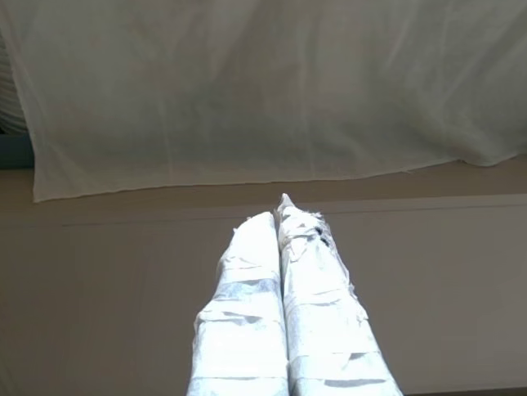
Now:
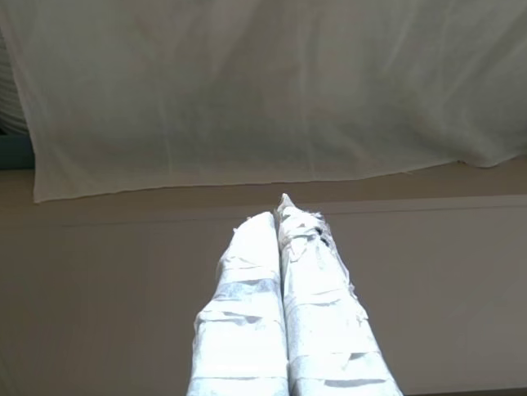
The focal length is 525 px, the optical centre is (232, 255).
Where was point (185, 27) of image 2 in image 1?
[184, 26]
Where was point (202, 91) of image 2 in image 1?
[201, 90]
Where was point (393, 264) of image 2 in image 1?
[393, 263]
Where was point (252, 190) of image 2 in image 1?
[252, 189]
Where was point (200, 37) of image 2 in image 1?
[200, 36]
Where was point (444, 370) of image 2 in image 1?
[445, 369]
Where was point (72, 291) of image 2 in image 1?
[71, 291]
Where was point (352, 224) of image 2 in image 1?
[352, 224]
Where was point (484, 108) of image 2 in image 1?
[485, 107]
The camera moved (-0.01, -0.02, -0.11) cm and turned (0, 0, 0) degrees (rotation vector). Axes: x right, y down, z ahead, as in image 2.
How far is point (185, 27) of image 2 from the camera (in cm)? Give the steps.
Match in image 1: (184, 26)
Lens distortion: small
With the camera's turn undone = (184, 26) rotated by (0, 0, 0) degrees = (184, 26)
Parallax in x = 184 - 185 = -1 px, too small to triangulate
Estimated depth ≈ 49.1 cm
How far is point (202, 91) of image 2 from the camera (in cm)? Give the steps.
Match in image 1: (201, 90)
Lens distortion: small
With the camera's turn undone = (201, 90) rotated by (0, 0, 0) degrees = (201, 90)
Parallax in x = 201 - 202 = -1 px, too small to triangulate
Estimated depth ≈ 53.0 cm
